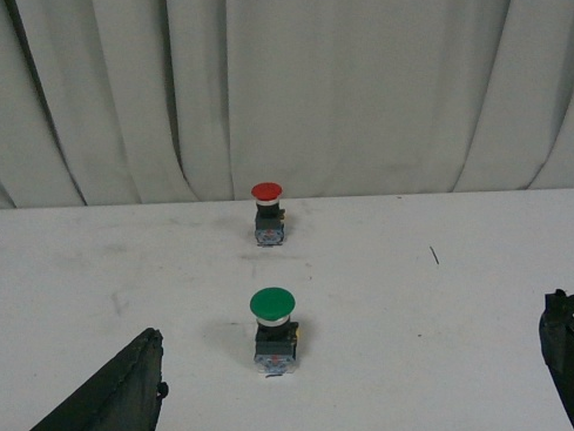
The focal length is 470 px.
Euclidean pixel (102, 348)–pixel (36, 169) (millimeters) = 349
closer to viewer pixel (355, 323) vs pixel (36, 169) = pixel (355, 323)
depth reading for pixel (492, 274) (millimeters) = 545
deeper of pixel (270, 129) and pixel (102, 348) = pixel (270, 129)
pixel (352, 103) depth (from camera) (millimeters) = 629
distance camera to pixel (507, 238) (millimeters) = 608
